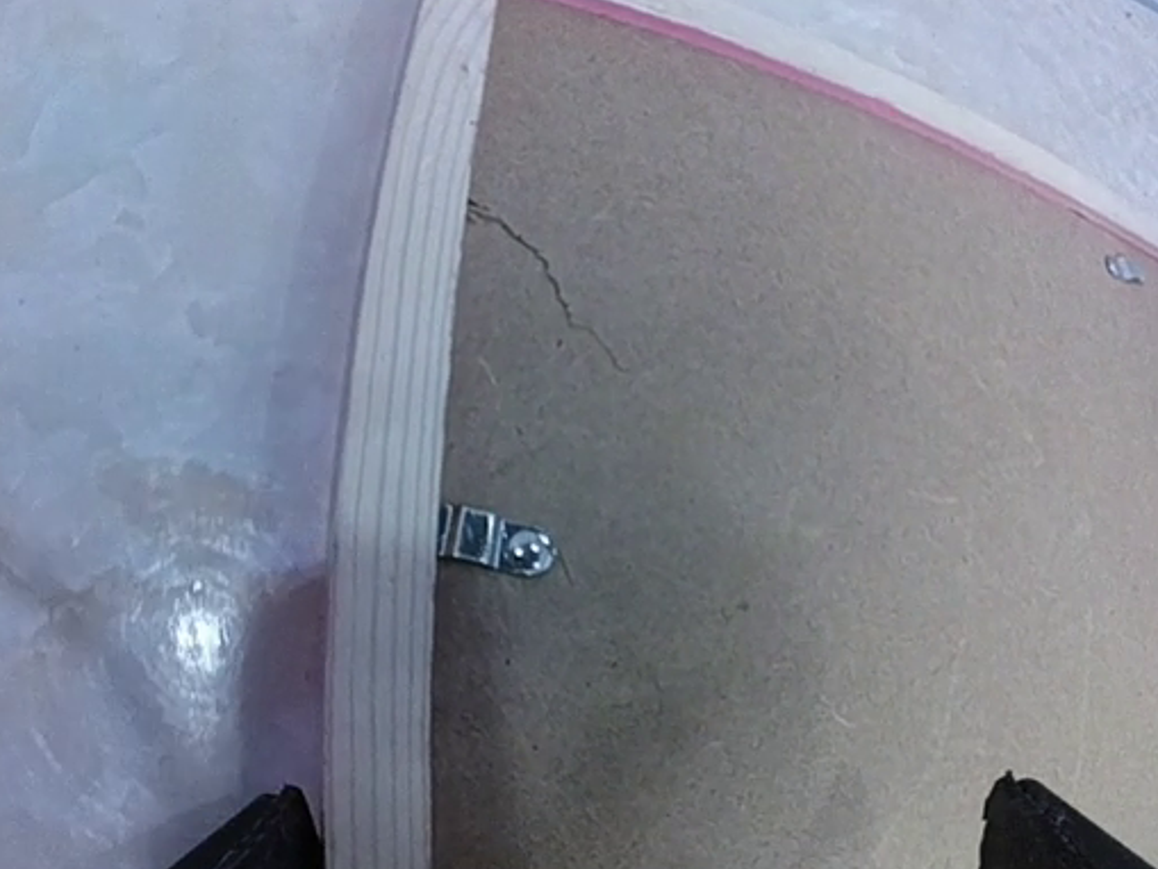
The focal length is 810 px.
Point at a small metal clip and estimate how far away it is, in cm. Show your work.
Location: (494, 547)
Endpoints: (440, 529), (555, 556)
Size in pixels = √((555 - 440)² + (556 - 529)²) = 118 px
Actual size ≈ 1.9 cm
Depth = focal length × actual size / size in pixels = 810 × 1.9 / 118 = 13.0 cm
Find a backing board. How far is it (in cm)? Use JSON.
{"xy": [863, 538], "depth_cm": 15.4}
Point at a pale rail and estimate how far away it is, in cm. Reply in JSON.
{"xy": [387, 583], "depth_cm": 11.1}
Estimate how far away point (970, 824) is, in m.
0.147
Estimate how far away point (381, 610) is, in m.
0.110
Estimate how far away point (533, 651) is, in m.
0.122
